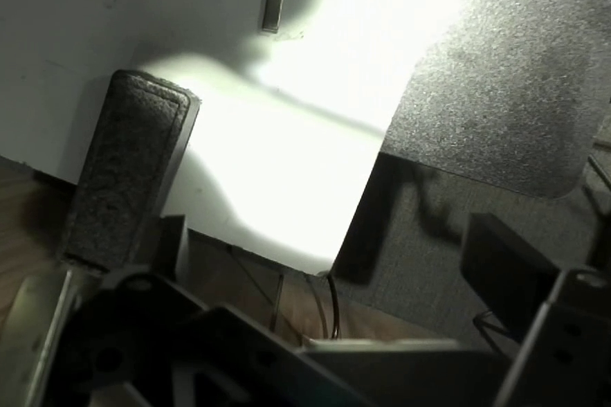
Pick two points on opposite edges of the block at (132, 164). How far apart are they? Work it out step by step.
Actual span: about 12.4 cm
Opposite edges: (98, 274), (159, 78)
Span in the image = sqrt((159 - 98)^2 + (274 - 78)^2) = 205 px
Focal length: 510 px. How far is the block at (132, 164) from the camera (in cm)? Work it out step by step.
Depth = focal length * actual span / span in the image = 510 * 12.4 / 205 = 30.8 cm
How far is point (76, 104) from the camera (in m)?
0.34
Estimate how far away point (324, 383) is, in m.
0.08
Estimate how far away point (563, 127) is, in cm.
35.6
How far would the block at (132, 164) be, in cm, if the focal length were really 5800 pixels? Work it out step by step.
Depth = focal length * actual span / span in the image = 5800 * 12.4 / 205 = 350.8 cm
